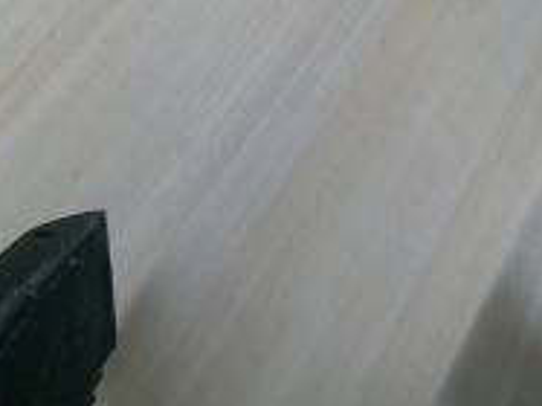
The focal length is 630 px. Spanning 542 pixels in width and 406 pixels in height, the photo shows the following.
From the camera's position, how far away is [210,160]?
120 mm

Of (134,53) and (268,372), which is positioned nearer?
(268,372)

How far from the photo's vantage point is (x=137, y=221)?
116mm

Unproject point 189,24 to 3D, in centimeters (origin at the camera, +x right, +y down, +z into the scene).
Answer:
(-1.7, -3.7, 13.2)

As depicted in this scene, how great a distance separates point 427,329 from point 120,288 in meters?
0.054

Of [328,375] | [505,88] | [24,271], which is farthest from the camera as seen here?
[505,88]

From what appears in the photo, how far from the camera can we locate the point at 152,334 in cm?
10.8

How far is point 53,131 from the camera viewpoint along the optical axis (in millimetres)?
123

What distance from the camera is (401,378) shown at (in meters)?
0.105

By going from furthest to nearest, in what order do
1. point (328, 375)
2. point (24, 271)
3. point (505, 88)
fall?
point (505, 88), point (328, 375), point (24, 271)

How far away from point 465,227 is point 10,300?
8.0 cm

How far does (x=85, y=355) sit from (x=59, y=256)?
0.014 metres

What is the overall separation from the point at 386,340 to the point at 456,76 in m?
0.056

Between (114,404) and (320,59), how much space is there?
0.249ft

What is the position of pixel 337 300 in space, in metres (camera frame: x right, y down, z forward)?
(0.012, 0.017, 0.110)

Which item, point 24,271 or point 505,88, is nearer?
point 24,271

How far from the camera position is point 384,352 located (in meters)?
0.107

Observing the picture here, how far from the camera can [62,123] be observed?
123mm

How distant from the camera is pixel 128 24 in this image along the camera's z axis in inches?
5.18

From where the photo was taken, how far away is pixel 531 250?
11.3 cm

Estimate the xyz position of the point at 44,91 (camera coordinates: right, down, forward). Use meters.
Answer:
(-0.044, -0.022, 0.126)

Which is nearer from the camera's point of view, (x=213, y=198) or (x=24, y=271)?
(x=24, y=271)
